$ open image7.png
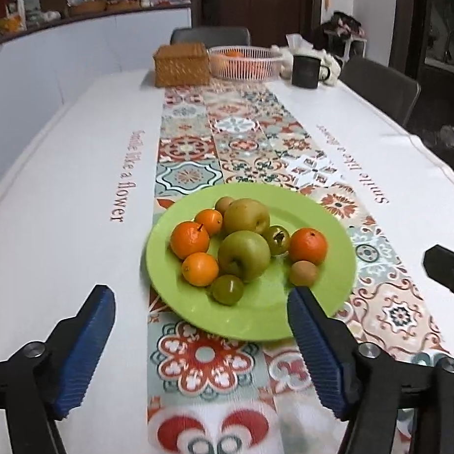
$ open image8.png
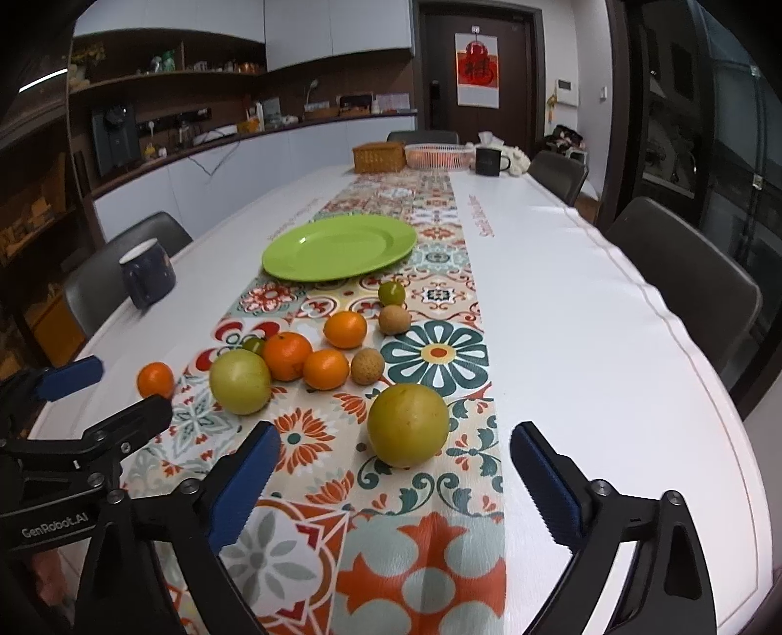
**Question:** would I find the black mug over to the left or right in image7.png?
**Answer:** right

